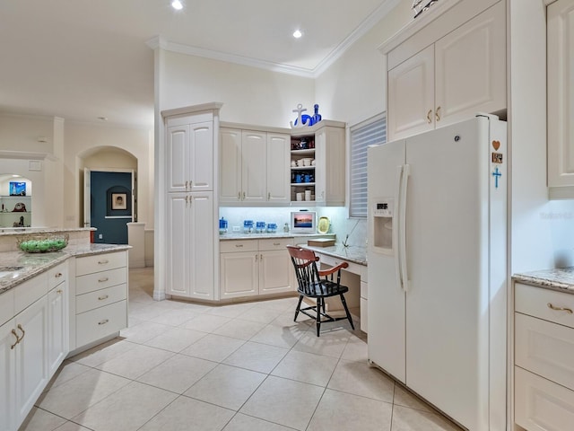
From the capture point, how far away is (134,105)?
20.4 feet

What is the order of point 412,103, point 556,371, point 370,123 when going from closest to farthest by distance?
point 556,371 < point 412,103 < point 370,123

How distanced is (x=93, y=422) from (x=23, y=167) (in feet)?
20.8

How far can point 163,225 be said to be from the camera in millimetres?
4270

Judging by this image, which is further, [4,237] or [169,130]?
[169,130]

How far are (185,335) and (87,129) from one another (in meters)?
6.22

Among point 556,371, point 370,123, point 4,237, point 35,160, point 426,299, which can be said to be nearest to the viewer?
point 556,371

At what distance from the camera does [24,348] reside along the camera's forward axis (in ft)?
5.58

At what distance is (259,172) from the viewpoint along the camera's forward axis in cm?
445

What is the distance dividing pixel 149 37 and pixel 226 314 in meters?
3.77

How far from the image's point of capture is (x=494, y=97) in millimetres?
1670

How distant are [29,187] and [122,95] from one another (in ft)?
9.22

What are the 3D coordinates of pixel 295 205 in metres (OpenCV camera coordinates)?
(0.13, -0.16, 4.65)

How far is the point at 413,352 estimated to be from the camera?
2.00m

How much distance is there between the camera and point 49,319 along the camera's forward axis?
211cm

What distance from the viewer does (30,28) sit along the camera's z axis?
3781 mm

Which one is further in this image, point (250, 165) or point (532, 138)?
point (250, 165)

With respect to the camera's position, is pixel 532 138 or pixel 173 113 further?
pixel 173 113

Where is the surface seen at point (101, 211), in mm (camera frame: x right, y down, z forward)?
(-4657, -101, 7758)

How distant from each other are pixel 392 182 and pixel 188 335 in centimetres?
244

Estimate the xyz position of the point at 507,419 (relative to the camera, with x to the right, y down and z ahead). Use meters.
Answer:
(1.18, 1.09, 1.65)

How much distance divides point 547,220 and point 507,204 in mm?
334

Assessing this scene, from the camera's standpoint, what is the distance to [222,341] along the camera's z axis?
2.95 metres
